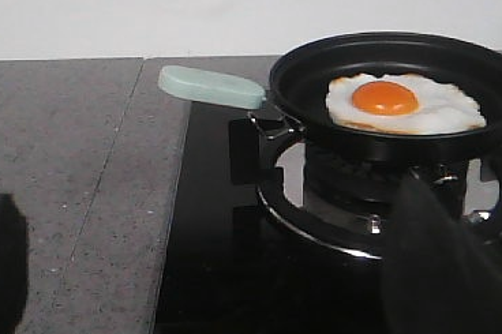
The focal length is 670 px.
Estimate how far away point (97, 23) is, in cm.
72.7
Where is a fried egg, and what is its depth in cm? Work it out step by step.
Position in the image: (403, 102)
Edge pixels: (326, 104), (478, 104)
Size in the image = 478 - 326 = 152 px
Real size ≈ 9.7 cm
Distance = focal length * real size / size in the image = 670 * 9.7 / 152 = 42.8 cm
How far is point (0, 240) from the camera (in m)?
0.104
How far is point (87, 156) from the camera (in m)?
0.544
